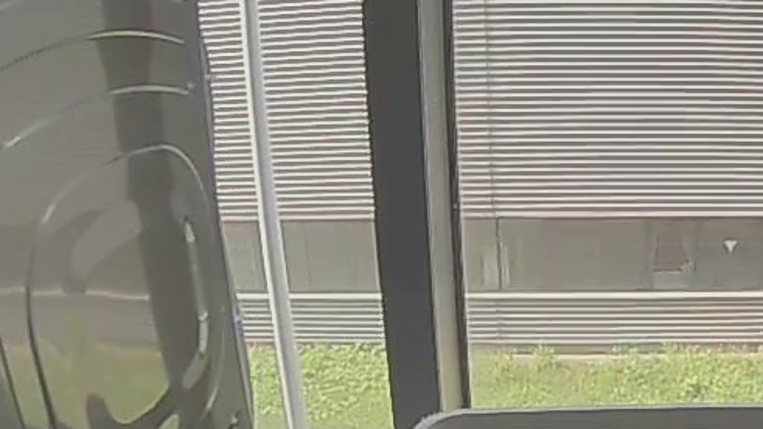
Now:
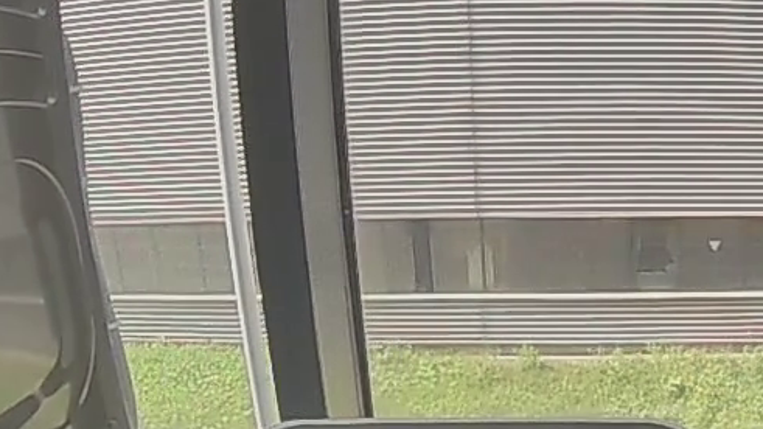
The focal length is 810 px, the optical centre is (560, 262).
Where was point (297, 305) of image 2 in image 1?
[416, 298]
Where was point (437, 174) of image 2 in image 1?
[547, 169]
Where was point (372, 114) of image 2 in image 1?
[483, 108]
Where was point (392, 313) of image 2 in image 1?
[495, 306]
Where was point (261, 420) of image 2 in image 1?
[357, 414]
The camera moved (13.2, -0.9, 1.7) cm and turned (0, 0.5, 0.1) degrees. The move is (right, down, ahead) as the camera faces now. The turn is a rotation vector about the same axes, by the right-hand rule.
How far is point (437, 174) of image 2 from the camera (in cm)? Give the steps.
Match in image 1: (547, 169)
Lens distortion: small
Corrected for the turn = (547, 169) rotated by (0, -0.5, -0.1) degrees = (540, 169)
Parallax in x = 540 − 437 = 103 px
Pixels from centre = 540 − 560 = -20 px
Depth = (focal length × move right − pixels from centre × move ahead) ÷ parallax = (810 × 13.2 − (-20) × 1.7) ÷ 103 = (10692 − (-34)) ÷ 103 = 10726 ÷ 103 = 104.1 cm
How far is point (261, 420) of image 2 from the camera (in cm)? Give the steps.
Match in image 1: (357, 414)
Lens distortion: too large to triangulate
Depth ≈ 113.7 cm
